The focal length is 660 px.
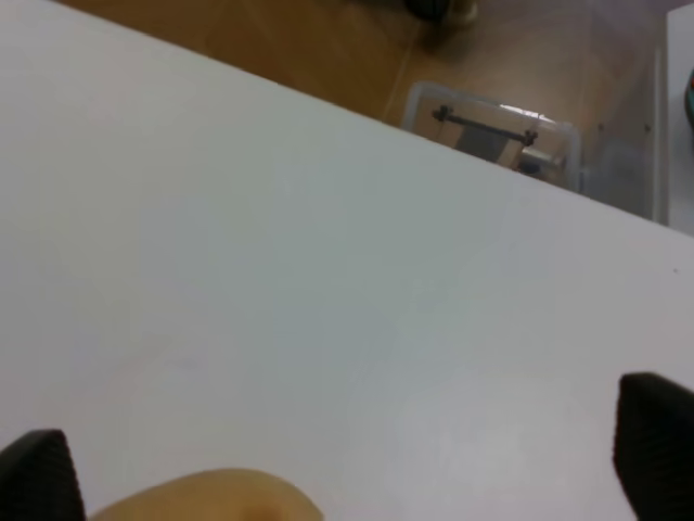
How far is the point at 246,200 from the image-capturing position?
307 millimetres

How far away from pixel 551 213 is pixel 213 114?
180mm

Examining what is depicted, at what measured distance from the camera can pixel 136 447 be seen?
0.773ft

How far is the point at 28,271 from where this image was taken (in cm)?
25.7

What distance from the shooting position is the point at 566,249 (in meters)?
0.331

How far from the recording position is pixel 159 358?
0.256m

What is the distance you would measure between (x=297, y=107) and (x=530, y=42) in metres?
1.266

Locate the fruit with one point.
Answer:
(205,495)

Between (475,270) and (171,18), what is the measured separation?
45.59 inches

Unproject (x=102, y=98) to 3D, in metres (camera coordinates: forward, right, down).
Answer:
(0.320, -0.117, -0.076)

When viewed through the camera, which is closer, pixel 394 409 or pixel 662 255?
pixel 394 409

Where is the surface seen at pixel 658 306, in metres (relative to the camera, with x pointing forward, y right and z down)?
(0.324, 0.153, 0.025)

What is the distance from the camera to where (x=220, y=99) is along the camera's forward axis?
33.9 cm

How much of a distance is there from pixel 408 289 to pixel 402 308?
0.036ft

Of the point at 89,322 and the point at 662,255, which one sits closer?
the point at 89,322

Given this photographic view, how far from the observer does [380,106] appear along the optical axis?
1305 millimetres

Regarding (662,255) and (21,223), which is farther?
(662,255)

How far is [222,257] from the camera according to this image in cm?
28.7
